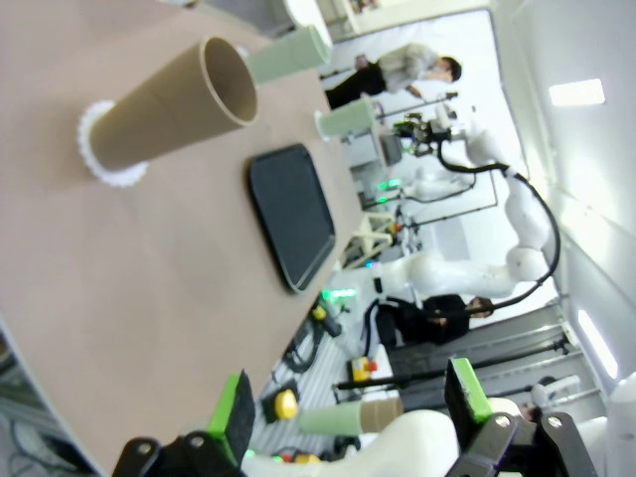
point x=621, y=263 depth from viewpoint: 245.4cm
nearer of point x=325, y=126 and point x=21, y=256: Point x=21, y=256
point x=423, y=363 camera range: 376.2cm
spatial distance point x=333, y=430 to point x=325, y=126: 85.2cm
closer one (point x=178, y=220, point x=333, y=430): Point x=178, y=220
